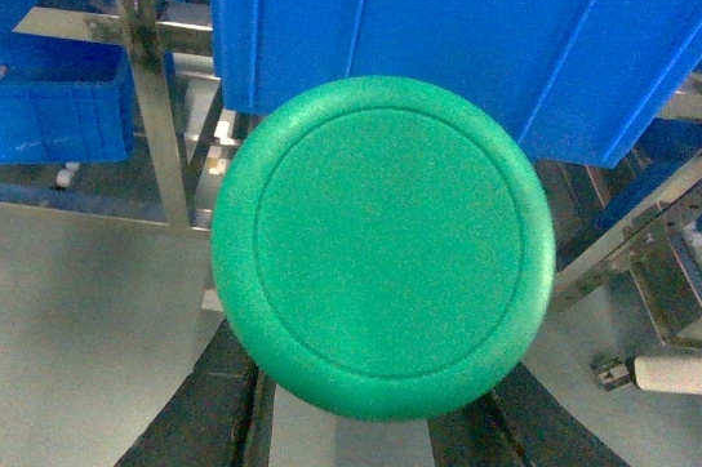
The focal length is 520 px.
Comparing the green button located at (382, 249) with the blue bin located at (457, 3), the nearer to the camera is the green button.
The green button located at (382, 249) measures 4 cm across.
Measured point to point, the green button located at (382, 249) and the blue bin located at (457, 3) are 29 cm apart.
